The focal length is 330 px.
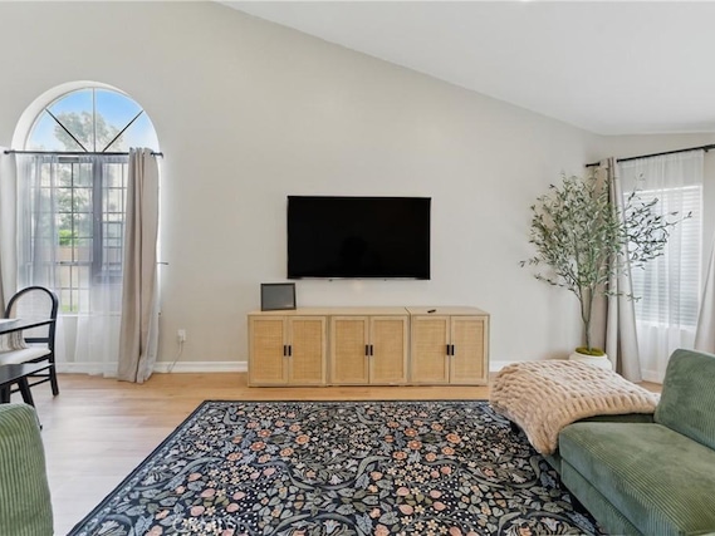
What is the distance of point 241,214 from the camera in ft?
11.8

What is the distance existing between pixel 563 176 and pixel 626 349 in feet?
6.37

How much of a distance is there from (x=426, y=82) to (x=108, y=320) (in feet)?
13.8

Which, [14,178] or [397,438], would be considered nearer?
[397,438]

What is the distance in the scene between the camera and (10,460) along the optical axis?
1.01m

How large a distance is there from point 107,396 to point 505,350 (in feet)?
13.0

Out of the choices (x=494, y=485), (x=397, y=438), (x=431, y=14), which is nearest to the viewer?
(x=494, y=485)

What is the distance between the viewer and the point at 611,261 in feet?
11.0

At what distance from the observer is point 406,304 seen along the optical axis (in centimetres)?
365

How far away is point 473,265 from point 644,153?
2.19 meters

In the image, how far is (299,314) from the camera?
10.6 feet

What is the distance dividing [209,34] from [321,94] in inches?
50.8

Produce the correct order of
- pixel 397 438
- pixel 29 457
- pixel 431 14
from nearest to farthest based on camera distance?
pixel 29 457
pixel 397 438
pixel 431 14

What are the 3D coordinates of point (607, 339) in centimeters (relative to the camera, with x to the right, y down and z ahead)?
(263, 75, 344)

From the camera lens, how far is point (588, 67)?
2.79 meters

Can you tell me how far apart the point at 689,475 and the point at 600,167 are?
3.27m

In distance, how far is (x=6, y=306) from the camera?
324 centimetres

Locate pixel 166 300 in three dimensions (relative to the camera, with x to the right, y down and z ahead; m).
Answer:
(-2.03, 0.35, 3.60)

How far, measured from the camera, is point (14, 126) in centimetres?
355

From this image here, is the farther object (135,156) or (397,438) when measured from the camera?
(135,156)

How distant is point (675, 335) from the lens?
128 inches

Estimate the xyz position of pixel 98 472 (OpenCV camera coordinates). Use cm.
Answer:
(-152, 120, 199)
